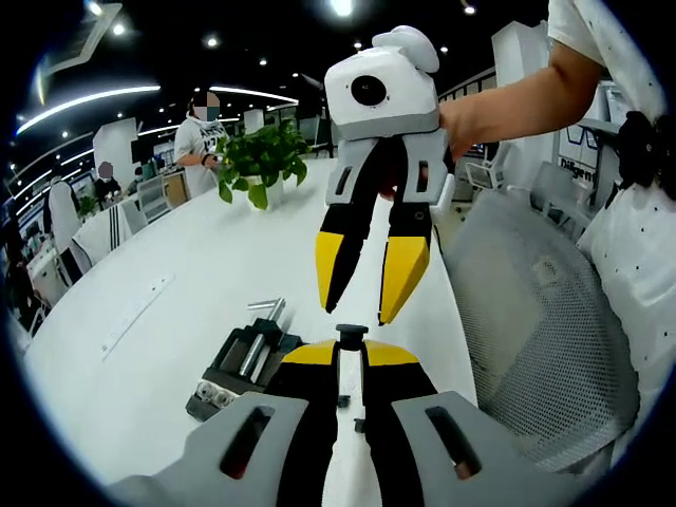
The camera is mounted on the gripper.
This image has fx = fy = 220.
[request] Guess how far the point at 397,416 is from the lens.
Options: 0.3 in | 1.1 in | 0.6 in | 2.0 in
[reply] 2.0 in
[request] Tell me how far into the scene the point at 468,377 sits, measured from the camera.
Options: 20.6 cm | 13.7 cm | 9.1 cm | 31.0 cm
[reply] 20.6 cm
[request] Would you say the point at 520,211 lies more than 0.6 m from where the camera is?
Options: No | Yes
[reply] No
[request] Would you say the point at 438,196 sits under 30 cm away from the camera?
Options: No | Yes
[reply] Yes
